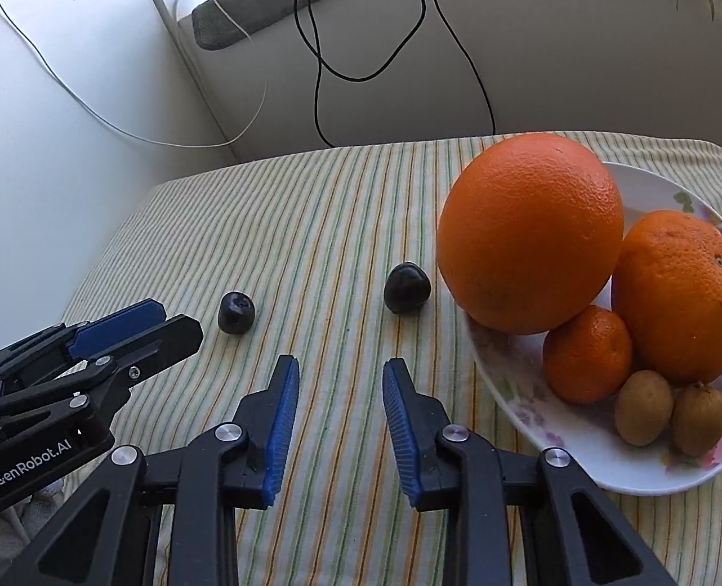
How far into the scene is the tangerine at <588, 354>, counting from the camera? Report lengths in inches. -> Close to 3.9 inches.
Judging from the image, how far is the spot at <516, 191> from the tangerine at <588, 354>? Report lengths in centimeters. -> That's roughly 6.1 centimeters.
